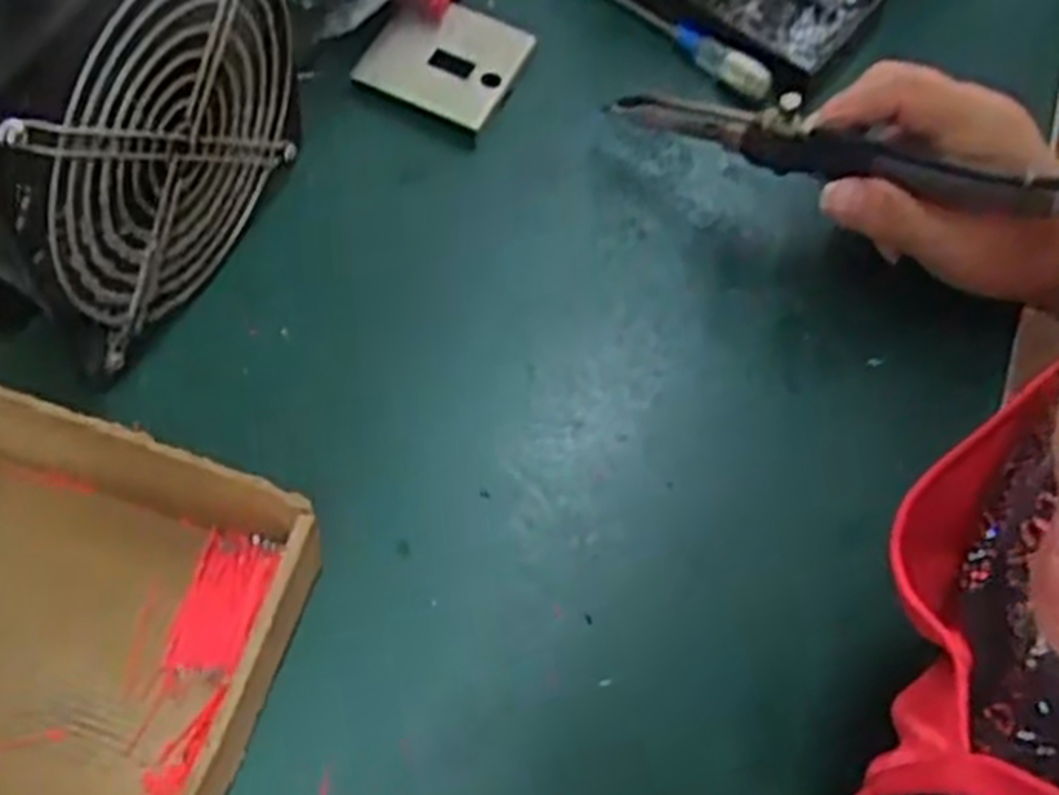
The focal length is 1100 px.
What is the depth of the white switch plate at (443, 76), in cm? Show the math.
Opposite edges: (377, 34), (509, 91)
True size ≈ 6.6 cm
Size in pixels = √((509 - 377)² + (91 - 34)²) = 144 px
Depth = focal length · true size / size in pixels = 1100 · 6.6 / 144 = 50.4 cm
